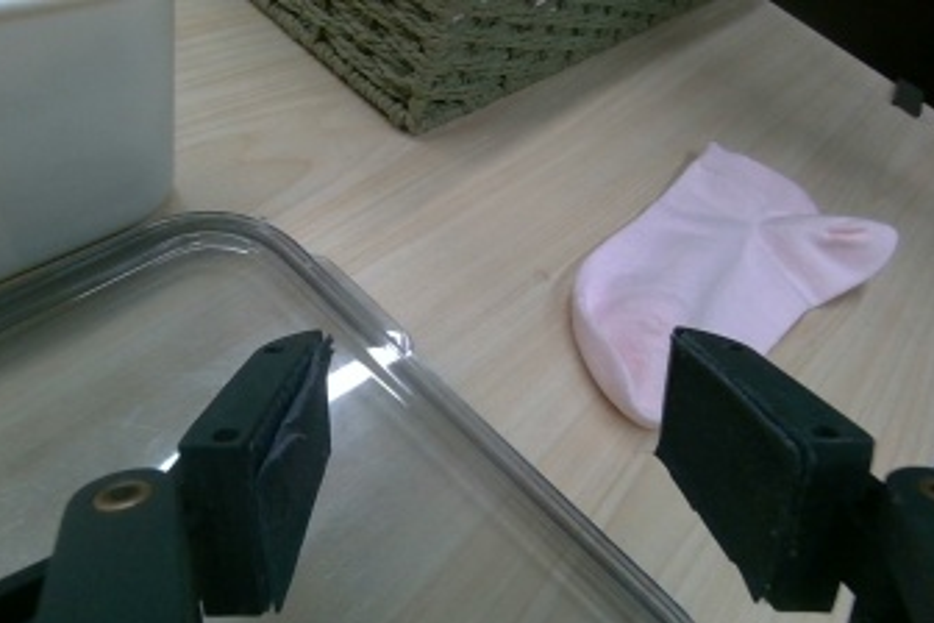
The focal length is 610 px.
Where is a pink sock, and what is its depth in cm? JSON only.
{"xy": [732, 257], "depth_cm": 25.9}
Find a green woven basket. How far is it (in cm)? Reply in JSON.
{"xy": [432, 57], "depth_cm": 21.3}
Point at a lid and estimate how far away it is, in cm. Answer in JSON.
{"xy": [40, 390], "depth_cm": 14.6}
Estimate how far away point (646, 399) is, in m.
0.20
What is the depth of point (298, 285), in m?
0.18
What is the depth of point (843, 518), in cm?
6.9
